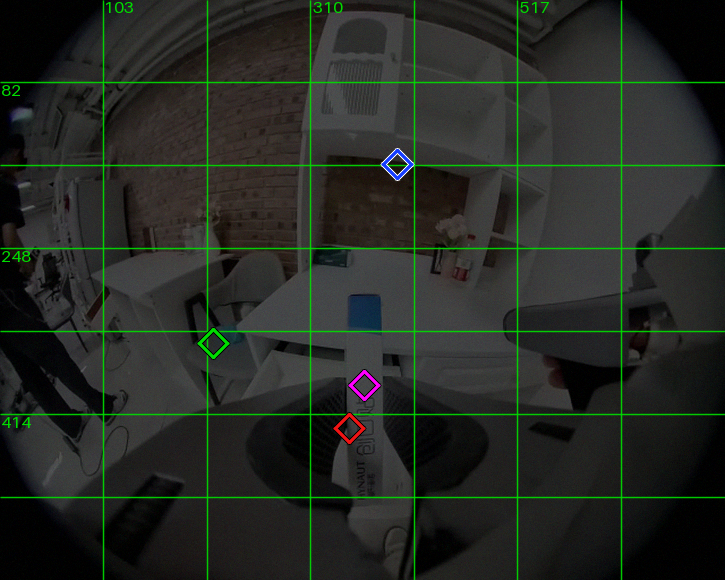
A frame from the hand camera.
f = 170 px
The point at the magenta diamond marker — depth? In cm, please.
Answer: 9.6 cm
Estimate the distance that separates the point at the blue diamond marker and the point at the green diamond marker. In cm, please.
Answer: 123.5 cm
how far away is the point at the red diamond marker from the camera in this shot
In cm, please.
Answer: 8.9 cm
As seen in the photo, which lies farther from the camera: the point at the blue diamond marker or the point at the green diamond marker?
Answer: the point at the blue diamond marker
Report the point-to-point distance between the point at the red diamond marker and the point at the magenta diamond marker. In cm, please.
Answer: 3.1 cm
